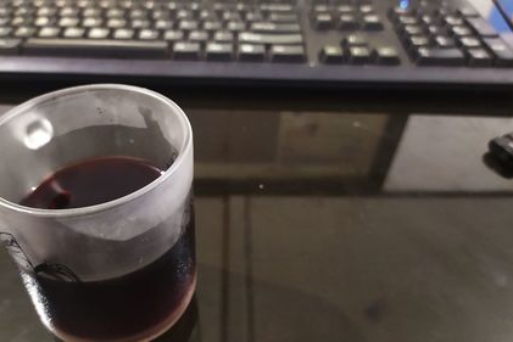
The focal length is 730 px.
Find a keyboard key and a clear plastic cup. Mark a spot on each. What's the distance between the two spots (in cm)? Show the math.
Keyboard key: pixel (95, 48), depth ~ 46.0 cm
Clear plastic cup: pixel (104, 237), depth ~ 26.4 cm
Gap across the image ~ 10.8 cm
Depth gap = 46.0 - 26.4 = 19.6 cm
Straight-line distance = sqrt(gap across the image**2 + depth gap**2) = sqrt(10.8**2 + 19.6**2) = 22.4 cm
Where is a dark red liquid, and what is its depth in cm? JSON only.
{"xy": [123, 291], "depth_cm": 27.9}
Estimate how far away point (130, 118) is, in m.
0.321
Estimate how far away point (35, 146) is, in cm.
31.7
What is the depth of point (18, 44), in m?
0.459
